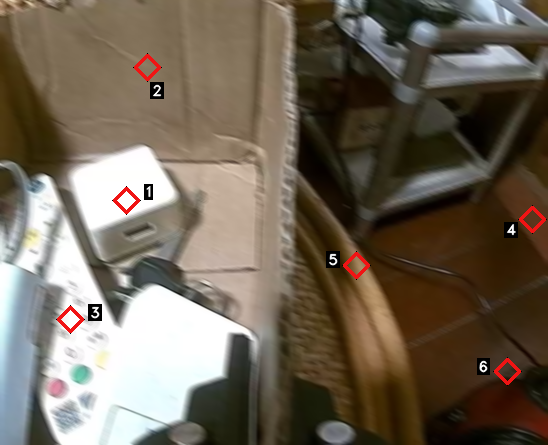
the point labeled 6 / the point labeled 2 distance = 745mm
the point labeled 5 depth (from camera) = 219mm
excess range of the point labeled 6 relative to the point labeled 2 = 452mm
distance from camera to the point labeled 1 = 192mm
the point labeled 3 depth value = 159mm
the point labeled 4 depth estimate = 871mm
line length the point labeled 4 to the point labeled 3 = 987mm
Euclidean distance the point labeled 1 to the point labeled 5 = 119mm
